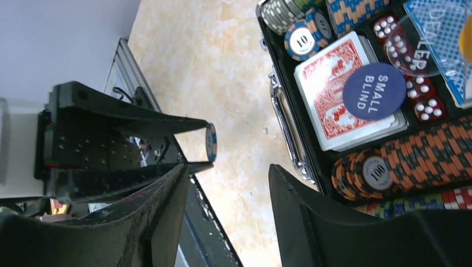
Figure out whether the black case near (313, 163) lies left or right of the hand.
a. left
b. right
b. right
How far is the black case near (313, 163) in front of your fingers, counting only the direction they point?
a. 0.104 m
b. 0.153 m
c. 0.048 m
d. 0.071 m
c. 0.048 m
